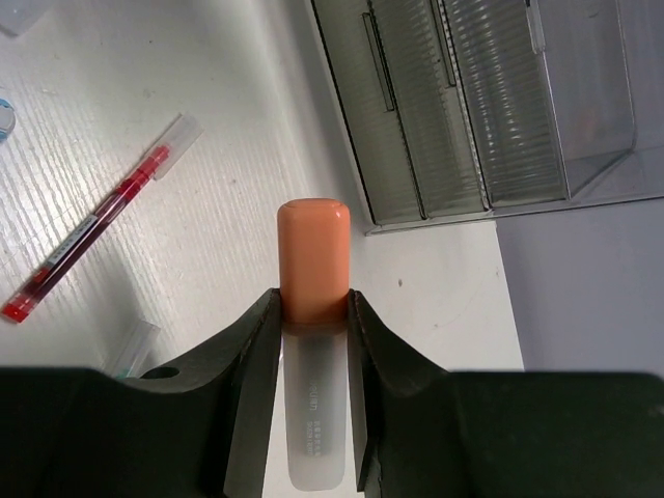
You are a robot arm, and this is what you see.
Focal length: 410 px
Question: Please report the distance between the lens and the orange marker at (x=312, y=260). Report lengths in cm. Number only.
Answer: 12.9

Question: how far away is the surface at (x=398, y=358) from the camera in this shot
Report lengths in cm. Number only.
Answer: 8.6

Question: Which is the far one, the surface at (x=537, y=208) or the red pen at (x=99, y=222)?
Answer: surface at (x=537, y=208)

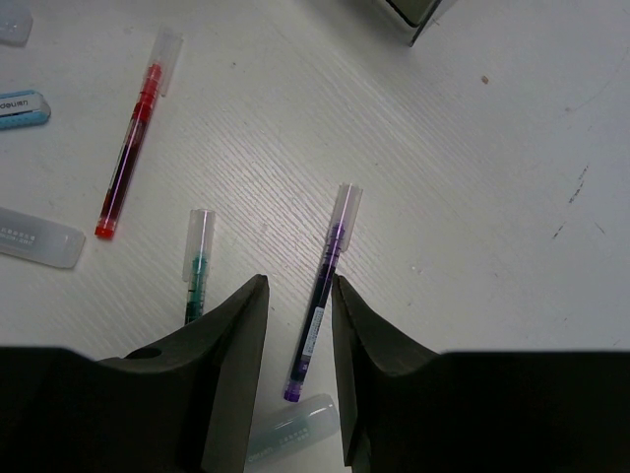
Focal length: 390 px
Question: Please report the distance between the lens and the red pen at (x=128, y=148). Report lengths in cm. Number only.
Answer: 23.1

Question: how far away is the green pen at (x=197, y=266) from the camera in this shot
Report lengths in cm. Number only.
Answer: 23.2

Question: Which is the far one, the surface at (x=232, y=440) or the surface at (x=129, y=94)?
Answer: surface at (x=129, y=94)

